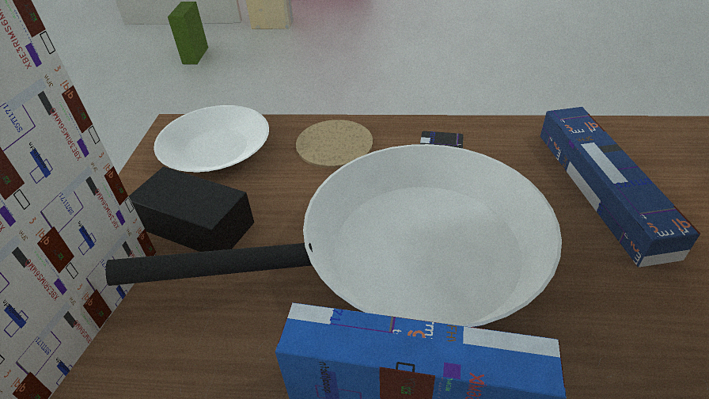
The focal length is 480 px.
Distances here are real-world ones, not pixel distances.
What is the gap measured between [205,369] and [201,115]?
375 millimetres

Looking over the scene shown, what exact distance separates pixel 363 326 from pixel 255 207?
26.4 centimetres

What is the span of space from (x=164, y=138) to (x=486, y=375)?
501 mm

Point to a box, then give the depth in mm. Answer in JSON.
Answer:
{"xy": [618, 189], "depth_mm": 487}

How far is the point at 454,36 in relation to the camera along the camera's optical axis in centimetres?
266.2

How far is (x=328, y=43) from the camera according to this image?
8.737ft

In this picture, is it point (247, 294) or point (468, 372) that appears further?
point (247, 294)

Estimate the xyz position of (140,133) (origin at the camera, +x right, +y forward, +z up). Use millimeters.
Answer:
(-933, 2106, 288)

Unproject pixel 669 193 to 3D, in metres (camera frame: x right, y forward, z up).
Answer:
(0.350, 0.536, 0.007)

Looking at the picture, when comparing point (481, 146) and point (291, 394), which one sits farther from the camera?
point (481, 146)

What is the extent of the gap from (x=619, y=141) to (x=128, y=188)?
611 mm

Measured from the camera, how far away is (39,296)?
0.370 m

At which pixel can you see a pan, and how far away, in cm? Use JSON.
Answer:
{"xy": [405, 238], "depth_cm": 50.0}

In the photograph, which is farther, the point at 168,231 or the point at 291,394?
the point at 168,231

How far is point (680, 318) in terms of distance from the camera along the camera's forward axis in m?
0.421

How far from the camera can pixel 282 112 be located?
2178 millimetres

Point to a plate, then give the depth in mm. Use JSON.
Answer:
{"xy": [211, 138], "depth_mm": 647}

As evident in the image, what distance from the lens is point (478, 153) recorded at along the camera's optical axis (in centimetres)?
53.1

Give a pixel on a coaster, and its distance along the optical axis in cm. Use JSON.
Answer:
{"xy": [333, 143], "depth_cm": 62.6}

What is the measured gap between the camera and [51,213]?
370 millimetres

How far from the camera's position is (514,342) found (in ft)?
1.032
